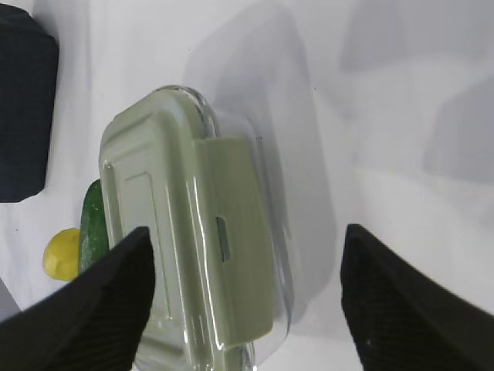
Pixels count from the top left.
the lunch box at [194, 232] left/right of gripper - Left.
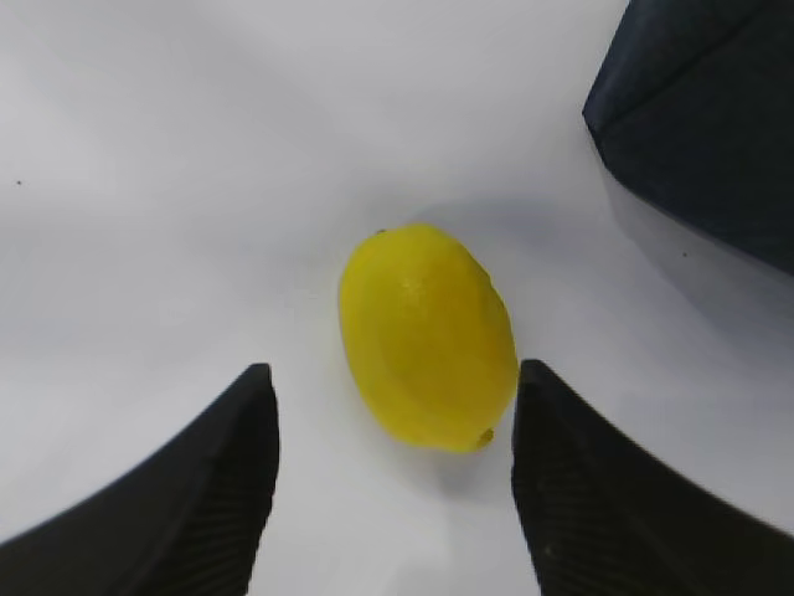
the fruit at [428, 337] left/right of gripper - Right.
